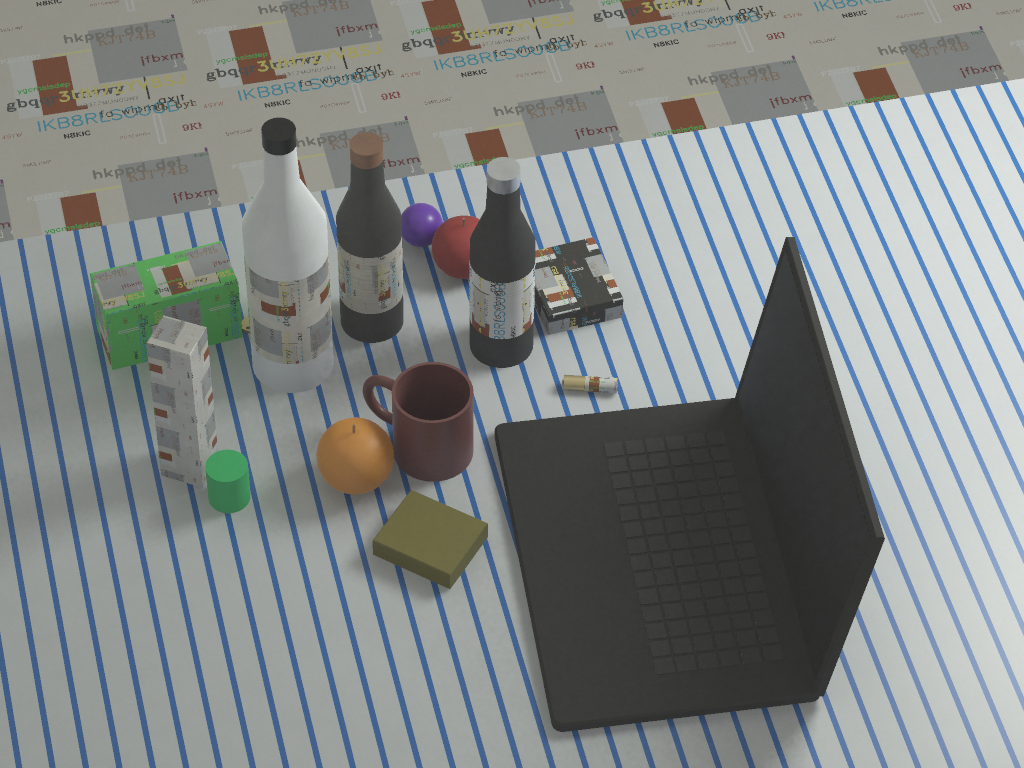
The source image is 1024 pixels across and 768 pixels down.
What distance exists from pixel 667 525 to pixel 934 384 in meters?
0.315

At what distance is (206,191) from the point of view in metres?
4.016

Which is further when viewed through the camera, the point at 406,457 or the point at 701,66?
the point at 701,66

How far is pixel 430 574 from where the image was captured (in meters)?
2.735

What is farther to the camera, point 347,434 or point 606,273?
point 606,273

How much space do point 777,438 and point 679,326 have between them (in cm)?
23.7

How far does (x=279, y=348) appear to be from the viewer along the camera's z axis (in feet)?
9.326

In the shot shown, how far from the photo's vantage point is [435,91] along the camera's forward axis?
4147mm

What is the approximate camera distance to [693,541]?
275.8 centimetres

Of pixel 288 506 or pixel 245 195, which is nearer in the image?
pixel 288 506

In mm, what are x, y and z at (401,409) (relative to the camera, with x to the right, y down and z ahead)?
(-98, 23, 2767)

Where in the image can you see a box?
(430, 539)

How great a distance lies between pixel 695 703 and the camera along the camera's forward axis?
8.668 feet

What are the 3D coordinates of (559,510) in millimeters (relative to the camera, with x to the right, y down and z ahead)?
(43, 113, 2781)

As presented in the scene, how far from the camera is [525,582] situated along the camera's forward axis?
2.728 m

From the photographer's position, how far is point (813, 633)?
265.3 cm

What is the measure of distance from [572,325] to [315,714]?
501 mm

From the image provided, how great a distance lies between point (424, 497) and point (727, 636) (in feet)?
0.993
